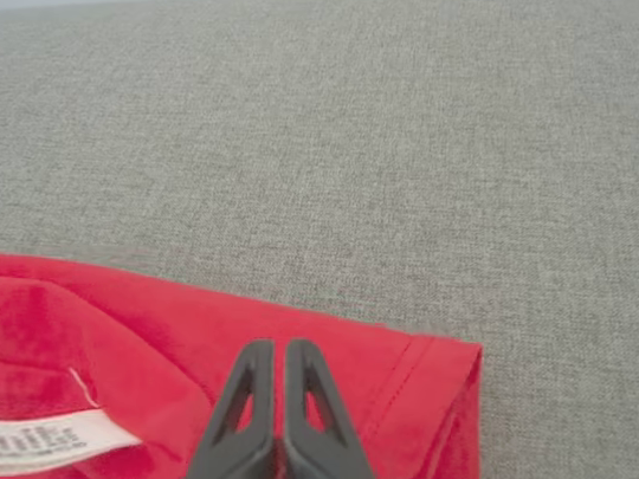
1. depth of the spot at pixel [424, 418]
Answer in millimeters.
About 134 mm.
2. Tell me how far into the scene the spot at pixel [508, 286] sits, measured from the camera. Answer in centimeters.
Looks like 18 cm.
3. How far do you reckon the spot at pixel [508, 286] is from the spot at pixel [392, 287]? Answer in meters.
Somewhere around 0.03 m.
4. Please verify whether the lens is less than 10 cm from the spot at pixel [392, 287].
no
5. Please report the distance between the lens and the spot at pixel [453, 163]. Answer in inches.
The depth is 8 in.
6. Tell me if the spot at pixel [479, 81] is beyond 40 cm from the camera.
no
